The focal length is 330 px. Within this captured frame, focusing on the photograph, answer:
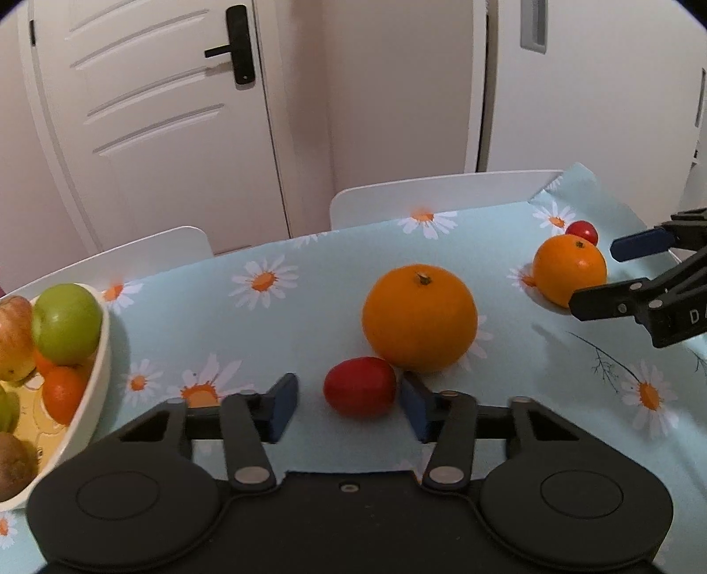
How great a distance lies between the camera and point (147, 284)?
24.6 centimetres

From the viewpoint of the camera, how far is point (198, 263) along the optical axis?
0.26 meters

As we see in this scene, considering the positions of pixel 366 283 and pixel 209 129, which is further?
pixel 209 129

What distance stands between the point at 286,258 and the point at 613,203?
0.32 metres

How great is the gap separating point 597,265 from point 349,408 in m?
0.19

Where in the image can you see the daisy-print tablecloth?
(309,283)

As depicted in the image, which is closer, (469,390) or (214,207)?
(469,390)

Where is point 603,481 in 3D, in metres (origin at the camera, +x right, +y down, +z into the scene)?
(0.055, 0.038, 0.047)

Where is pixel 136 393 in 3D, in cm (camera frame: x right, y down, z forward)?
(-13.6, 5.6, 17.4)

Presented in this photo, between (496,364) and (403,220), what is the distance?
0.16 meters

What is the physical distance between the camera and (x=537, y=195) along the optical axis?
1.006ft

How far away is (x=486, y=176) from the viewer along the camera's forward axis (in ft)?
0.93

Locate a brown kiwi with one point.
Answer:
(16, 459)

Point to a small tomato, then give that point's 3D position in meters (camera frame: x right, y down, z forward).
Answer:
(360, 393), at (0.005, 0.040, 0.148)

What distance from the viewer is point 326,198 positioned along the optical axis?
1.20m

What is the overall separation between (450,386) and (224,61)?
1073 mm

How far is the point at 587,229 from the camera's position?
0.779 feet

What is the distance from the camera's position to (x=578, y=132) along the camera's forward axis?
347mm

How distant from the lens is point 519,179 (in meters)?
0.29

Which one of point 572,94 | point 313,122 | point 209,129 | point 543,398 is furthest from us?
point 313,122
